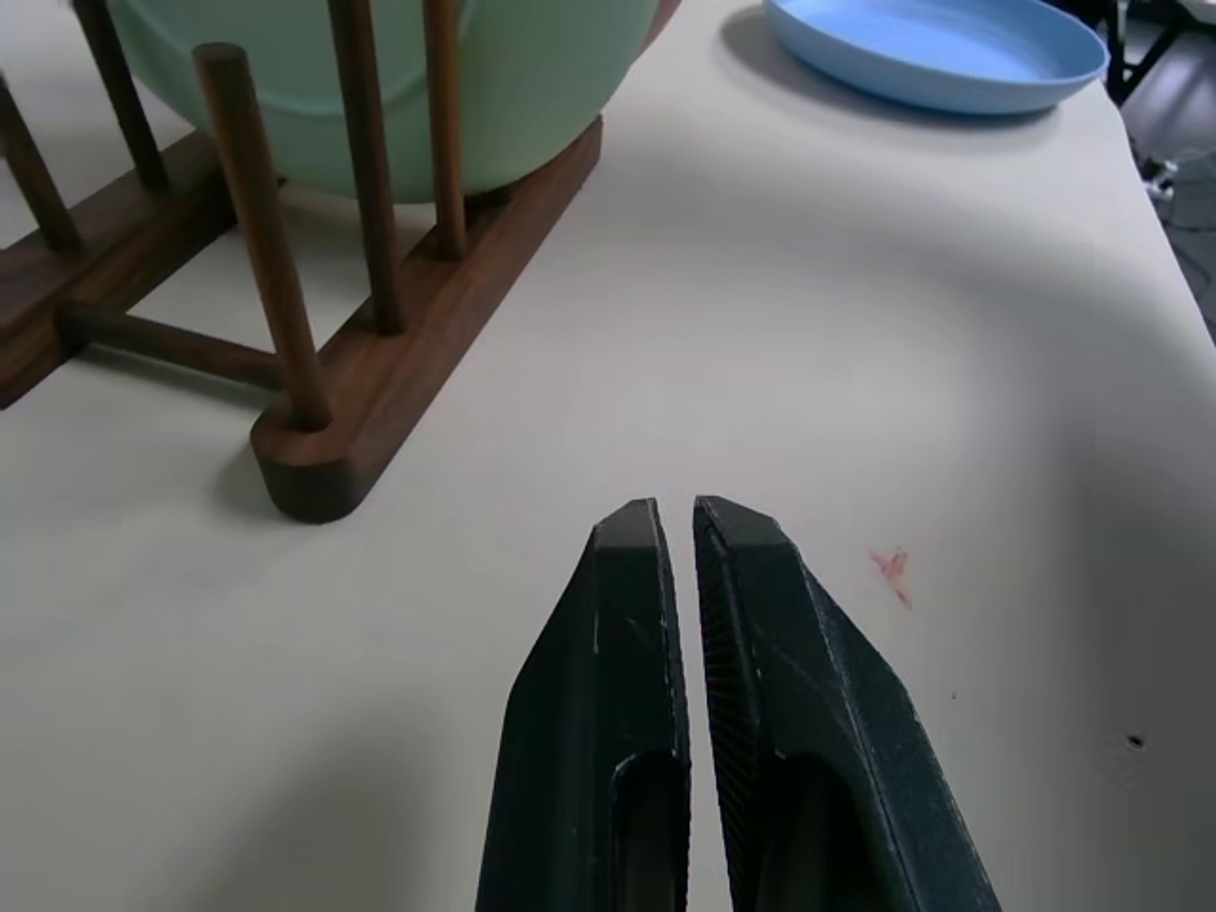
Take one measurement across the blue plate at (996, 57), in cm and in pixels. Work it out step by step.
Physical span ≈ 16.3 cm
Edges: (800, 57), (1106, 57)
Apparent span = 1106 - 800 = 306 px
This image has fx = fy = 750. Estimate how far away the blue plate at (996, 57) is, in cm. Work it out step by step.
Depth = focal length · physical span / apparent span = 750 · 16.3 / 306 = 40.0 cm
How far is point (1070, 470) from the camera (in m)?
0.22
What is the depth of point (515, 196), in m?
0.24
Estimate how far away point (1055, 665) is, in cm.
17.4
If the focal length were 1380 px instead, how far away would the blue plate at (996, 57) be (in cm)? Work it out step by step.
Depth = focal length · physical span / apparent span = 1380 · 16.3 / 306 = 73.5 cm
